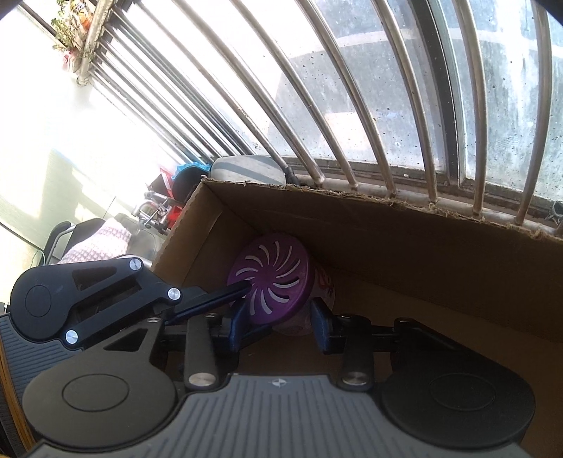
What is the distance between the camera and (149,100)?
2.846 feet

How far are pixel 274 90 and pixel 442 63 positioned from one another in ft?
1.323

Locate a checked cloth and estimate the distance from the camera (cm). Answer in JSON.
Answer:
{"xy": [99, 240], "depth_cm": 49.8}

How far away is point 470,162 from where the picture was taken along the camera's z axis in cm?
47.7

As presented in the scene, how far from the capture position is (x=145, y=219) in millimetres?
829

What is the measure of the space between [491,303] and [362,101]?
45.5 cm

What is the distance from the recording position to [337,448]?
0.122 feet

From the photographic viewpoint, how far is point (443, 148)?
49.6cm

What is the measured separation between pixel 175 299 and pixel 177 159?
55.13 inches

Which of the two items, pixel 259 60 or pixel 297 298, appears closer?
pixel 297 298

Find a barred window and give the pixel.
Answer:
[351,106]

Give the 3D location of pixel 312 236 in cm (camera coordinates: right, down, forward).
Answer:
(1.9, -0.3, 15.0)

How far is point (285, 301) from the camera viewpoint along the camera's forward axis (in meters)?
0.141

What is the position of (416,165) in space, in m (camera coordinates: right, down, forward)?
(0.366, -0.205, 0.610)

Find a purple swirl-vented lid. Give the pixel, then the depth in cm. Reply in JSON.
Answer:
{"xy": [271, 282], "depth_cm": 15.4}

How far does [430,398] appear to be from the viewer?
0.150ft

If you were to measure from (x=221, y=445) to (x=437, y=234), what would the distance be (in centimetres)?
9.1

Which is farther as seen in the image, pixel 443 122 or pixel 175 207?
pixel 175 207

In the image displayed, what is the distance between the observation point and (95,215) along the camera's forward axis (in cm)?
87.2

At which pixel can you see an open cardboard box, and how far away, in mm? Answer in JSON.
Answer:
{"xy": [386, 229], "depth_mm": 100}

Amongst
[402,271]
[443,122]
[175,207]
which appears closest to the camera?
[402,271]
